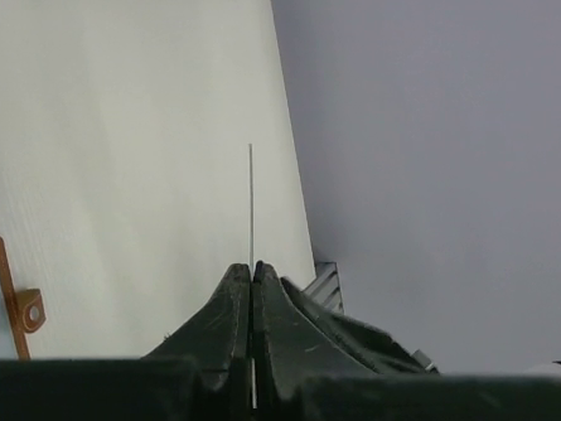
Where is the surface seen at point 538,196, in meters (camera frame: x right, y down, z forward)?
(0.346, -0.019, 0.679)

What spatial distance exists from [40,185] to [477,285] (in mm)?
628

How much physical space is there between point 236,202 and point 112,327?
0.745ft

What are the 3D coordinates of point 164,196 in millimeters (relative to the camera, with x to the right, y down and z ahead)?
(-111, -14, 467)

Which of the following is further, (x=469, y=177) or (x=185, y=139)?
(x=469, y=177)

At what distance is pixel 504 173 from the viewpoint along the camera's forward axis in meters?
0.690

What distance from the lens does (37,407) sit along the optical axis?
0.102 feet

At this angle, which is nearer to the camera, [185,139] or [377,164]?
[185,139]

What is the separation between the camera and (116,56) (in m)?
0.422

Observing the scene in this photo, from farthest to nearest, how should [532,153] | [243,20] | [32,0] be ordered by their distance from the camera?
[532,153] > [243,20] > [32,0]

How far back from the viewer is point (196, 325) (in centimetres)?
9.5

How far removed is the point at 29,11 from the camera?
1.135 feet

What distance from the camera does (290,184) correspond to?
0.714 m

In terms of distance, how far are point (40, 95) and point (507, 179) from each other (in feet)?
1.948

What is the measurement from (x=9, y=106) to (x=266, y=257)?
377 mm

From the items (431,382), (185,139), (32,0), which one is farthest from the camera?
(185,139)

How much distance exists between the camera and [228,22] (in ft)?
1.942

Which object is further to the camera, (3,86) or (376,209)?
(376,209)

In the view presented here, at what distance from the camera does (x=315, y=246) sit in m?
0.845

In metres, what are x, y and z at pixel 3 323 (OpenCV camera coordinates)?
(-0.179, 0.073, 0.305)

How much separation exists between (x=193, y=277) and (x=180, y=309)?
1.41 inches

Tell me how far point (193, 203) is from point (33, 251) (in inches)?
7.62

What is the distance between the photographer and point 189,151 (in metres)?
0.506
